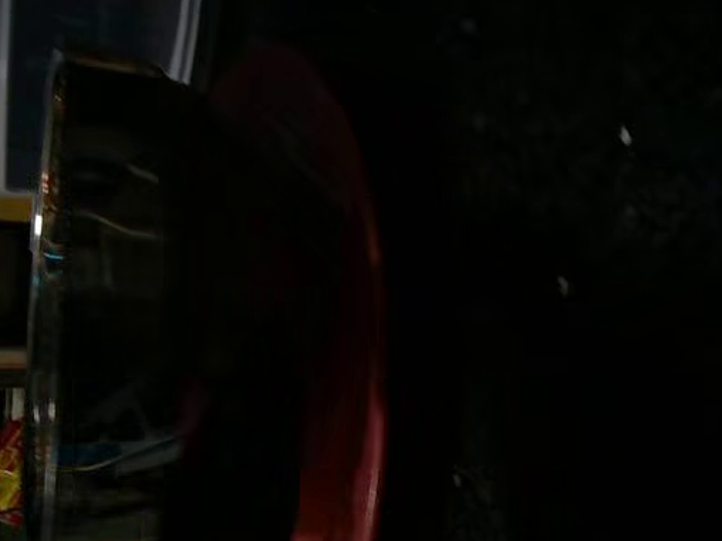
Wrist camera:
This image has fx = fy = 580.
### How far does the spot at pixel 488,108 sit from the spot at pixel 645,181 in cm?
4.2 cm

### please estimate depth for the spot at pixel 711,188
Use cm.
8.2 cm

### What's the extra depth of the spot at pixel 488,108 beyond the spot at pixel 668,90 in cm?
3.5 cm

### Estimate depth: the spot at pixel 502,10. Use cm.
11.7 cm

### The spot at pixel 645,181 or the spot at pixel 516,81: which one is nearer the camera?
the spot at pixel 645,181

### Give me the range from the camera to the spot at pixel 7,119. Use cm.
29.4 cm

